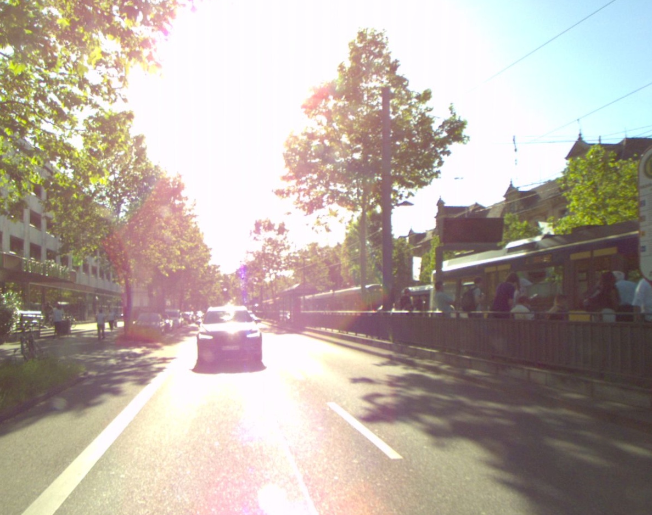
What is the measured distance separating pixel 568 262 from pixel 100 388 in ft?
39.9

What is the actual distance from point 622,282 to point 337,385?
5640 mm

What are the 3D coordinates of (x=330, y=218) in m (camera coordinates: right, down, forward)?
(-0.01, -1.81, 24.88)

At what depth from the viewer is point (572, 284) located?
1429 centimetres

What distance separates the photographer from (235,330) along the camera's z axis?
14198 mm

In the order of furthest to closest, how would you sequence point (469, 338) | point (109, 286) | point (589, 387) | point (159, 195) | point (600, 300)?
point (109, 286) → point (159, 195) → point (469, 338) → point (600, 300) → point (589, 387)

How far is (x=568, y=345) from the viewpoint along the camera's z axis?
826 cm

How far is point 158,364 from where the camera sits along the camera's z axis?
14.8 metres

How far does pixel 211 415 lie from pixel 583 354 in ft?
18.5

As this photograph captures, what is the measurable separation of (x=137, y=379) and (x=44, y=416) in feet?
13.6

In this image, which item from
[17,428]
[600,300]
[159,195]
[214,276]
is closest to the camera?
[17,428]

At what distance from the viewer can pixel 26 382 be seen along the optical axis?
8606 mm

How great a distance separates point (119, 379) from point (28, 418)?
4.34m

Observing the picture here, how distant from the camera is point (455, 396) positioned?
30.1 ft

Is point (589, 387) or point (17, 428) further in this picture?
point (589, 387)

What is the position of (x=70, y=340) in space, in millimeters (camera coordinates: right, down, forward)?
(-13409, 4255, 23971)

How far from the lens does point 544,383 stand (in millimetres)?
8553

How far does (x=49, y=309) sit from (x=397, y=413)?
29.3m

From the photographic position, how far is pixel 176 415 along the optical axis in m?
7.47

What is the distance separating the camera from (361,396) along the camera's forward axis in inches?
365

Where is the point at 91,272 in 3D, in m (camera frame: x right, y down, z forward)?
(-28.52, 1.66, 56.57)

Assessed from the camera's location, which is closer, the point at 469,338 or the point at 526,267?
the point at 469,338

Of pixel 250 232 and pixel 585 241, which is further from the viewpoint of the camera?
pixel 250 232
